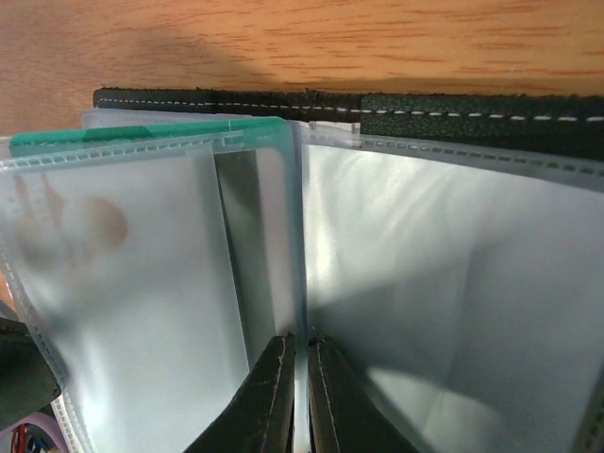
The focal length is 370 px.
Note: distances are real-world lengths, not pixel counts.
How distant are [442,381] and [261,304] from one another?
4.6 centimetres

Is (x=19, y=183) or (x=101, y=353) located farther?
(x=101, y=353)

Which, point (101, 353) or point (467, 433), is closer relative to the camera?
point (467, 433)

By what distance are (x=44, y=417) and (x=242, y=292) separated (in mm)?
269

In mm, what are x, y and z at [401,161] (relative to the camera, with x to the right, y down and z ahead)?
(18, -11, 66)

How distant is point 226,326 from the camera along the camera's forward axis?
0.10m

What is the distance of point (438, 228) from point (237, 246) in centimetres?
5.0

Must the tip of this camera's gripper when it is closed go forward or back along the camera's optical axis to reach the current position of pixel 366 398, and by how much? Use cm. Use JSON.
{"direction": "back", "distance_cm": 3.3}

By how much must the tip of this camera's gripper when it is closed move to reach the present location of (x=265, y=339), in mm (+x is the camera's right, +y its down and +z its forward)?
(-10, -2, 5)

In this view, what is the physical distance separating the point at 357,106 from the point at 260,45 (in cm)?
2.9

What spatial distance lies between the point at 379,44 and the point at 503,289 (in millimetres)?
48

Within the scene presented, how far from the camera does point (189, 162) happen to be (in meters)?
0.08

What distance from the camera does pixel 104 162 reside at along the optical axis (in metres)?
0.07

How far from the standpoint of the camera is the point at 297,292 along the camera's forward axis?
8.9 cm

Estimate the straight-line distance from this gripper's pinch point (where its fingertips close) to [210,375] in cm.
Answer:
3.1

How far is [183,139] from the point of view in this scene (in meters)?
0.07

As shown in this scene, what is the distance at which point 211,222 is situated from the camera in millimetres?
90

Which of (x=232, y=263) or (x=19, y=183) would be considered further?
(x=232, y=263)

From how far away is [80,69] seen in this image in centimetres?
12.7

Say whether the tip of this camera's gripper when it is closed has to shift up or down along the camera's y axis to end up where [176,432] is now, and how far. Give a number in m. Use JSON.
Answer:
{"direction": "down", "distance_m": 0.030}

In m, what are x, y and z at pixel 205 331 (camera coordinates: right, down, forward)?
(-0.026, 0.029, 0.101)

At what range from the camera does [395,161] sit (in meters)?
0.07

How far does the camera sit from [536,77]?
0.06 metres

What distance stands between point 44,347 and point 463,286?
95mm

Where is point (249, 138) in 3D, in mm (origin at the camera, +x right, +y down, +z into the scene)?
(-10, -17, 76)
